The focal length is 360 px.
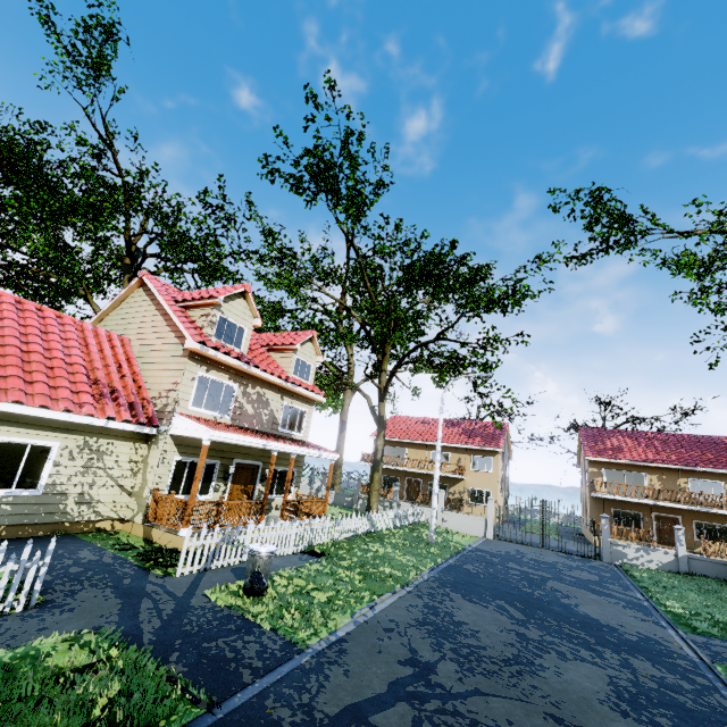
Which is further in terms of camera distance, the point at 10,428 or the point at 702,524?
the point at 702,524

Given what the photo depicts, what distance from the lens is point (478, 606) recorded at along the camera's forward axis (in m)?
9.98

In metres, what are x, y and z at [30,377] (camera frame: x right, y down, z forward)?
(-8.97, 0.38, 9.78)

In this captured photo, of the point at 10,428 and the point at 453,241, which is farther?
the point at 453,241

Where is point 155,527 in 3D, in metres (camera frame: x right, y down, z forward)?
(-6.31, 4.97, 11.01)

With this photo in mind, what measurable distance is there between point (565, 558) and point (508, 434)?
21.2m

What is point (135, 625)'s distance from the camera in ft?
20.2

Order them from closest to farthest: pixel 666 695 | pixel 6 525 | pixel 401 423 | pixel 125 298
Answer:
pixel 666 695
pixel 6 525
pixel 125 298
pixel 401 423

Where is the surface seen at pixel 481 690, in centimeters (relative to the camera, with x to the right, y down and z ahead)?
(190, 528, 588)

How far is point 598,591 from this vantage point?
13539 mm

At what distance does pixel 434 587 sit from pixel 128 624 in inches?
325

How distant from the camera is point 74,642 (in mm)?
5430

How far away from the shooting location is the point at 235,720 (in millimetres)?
4488

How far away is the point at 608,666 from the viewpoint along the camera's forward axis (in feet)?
24.3

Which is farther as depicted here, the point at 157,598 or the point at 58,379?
the point at 58,379

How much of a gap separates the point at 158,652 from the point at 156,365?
398 inches

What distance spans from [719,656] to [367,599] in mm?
8592

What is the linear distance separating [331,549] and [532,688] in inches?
343

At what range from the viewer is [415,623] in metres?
8.21

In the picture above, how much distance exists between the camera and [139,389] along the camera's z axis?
1286 cm

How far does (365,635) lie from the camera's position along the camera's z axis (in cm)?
727

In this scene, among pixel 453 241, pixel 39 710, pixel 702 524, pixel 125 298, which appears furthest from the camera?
pixel 702 524

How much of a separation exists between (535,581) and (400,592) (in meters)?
6.67
